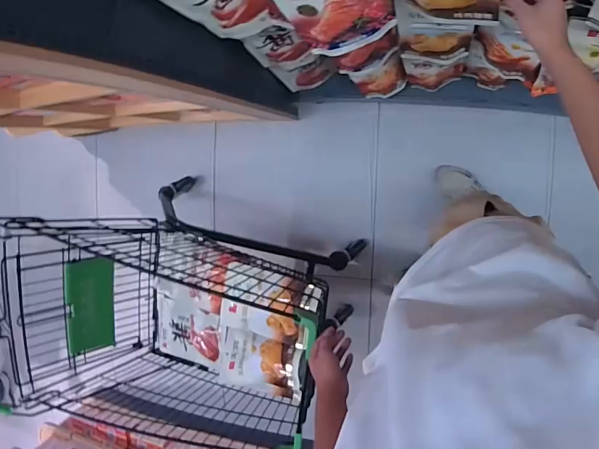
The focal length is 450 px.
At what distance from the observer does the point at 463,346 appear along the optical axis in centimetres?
30.1

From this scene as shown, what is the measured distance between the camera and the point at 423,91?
4.195 feet

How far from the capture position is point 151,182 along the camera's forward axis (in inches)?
66.59

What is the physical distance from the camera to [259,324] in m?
1.075

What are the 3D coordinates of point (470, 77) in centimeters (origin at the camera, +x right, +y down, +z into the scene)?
(48.9, -44.1, 119.5)

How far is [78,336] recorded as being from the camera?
104.6 cm

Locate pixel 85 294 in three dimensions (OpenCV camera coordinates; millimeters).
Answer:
(-554, 170, 1045)

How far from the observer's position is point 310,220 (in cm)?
153.7

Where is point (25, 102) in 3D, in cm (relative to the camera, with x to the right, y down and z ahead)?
(-63.2, -28.2, 85.5)

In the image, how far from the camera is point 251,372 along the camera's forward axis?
1.094m

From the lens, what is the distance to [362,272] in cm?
149.8

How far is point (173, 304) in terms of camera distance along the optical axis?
4.065ft
